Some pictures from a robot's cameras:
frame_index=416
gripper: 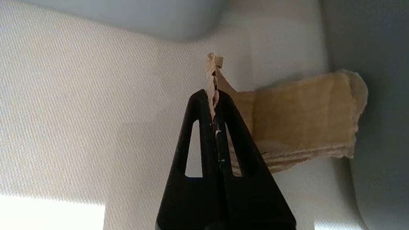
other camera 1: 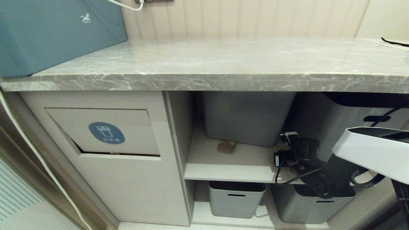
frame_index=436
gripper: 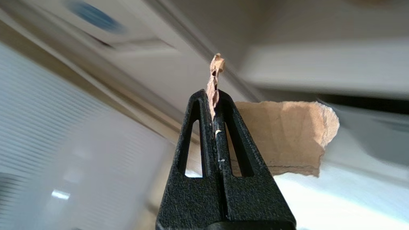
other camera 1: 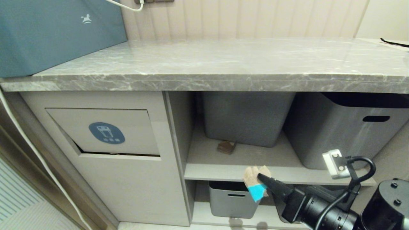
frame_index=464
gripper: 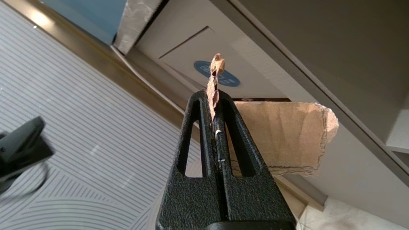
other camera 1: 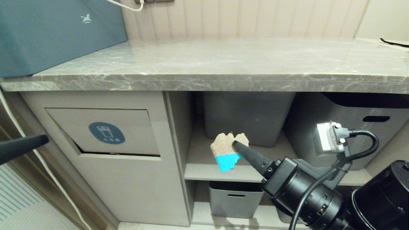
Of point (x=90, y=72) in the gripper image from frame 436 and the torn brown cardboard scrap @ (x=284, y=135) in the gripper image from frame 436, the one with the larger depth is point (x=90, y=72) in the gripper image from frame 436.
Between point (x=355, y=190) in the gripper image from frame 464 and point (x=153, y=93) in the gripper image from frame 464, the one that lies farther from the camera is point (x=153, y=93) in the gripper image from frame 464.
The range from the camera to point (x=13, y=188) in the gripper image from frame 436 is 27 in.
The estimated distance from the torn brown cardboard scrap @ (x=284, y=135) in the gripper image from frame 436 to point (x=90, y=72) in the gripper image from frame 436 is 27 in.
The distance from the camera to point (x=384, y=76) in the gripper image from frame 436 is 13 in.
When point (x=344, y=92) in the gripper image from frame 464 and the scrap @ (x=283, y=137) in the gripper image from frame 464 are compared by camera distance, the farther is point (x=344, y=92) in the gripper image from frame 464.
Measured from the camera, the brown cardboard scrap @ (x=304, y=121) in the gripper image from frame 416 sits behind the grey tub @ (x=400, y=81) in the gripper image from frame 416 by 1 in.
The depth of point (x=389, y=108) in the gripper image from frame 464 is 16 in.
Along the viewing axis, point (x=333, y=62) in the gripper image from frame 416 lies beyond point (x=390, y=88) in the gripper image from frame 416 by 2 in.
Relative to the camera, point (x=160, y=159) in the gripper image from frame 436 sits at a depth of 40 in.
